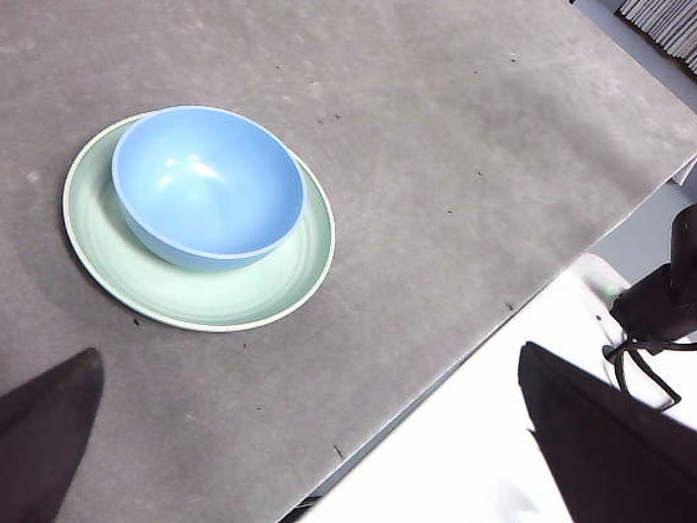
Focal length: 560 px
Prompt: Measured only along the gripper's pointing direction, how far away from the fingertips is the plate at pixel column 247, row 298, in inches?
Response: 10.3

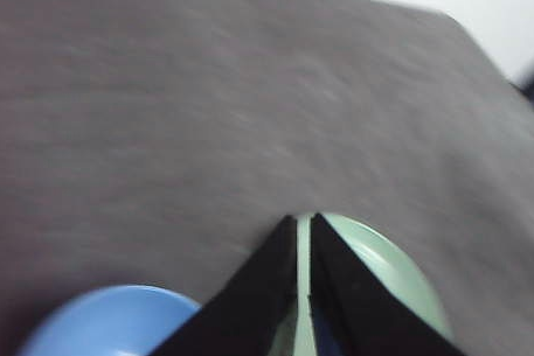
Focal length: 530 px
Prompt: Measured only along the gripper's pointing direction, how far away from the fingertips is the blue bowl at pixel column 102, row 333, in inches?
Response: 6.9

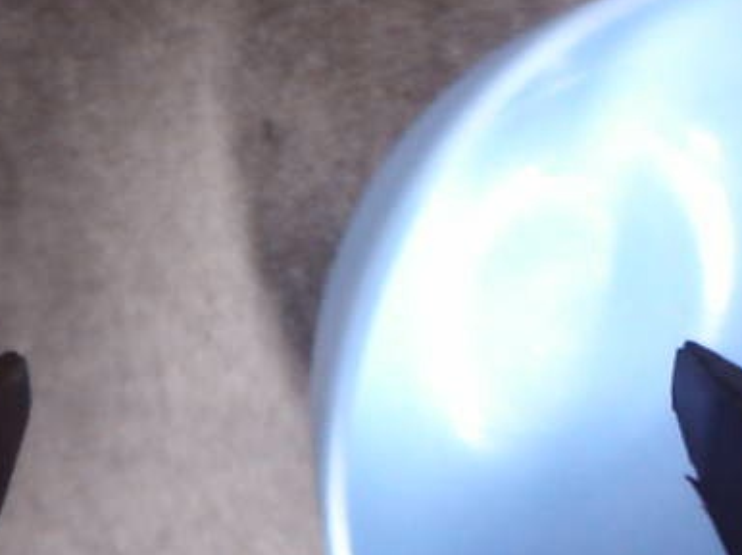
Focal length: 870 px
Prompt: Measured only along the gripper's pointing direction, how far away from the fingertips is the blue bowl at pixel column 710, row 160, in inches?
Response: 2.6

